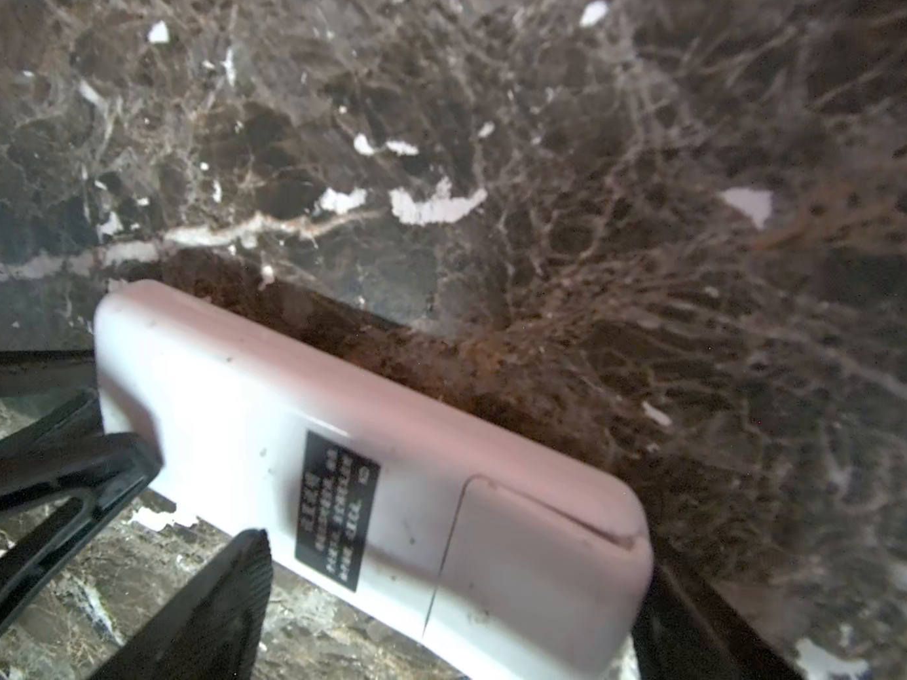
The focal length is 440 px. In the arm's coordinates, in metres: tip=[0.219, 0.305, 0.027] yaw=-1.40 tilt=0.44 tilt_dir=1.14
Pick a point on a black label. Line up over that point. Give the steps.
Black label: pixel (340, 476)
Where the gripper would land: (437, 555)
Error right in the image ≈ -0.019 m
Error up in the image ≈ 0.018 m
Image right, in the arm's axes = (cos(yaw), sin(yaw)) = (cos(-1.40), sin(-1.40)) = (0.170, -0.985)
Image up, in the arm's axes = (-sin(yaw), cos(yaw)) = (0.985, 0.170)
Move = error right × image right + error up × image up = -0.019 × (0.170, -0.985) + 0.018 × (0.985, 0.170) = (0.014, 0.022) m
Target = tip + move = (0.219, 0.305) + (0.014, 0.022) = (0.233, 0.327) m
Distance to move = √(0.014² + 0.022²) = 0.026 m
Already lined up (within 0.02 m)? 0.026 ≥ 0.02, so no
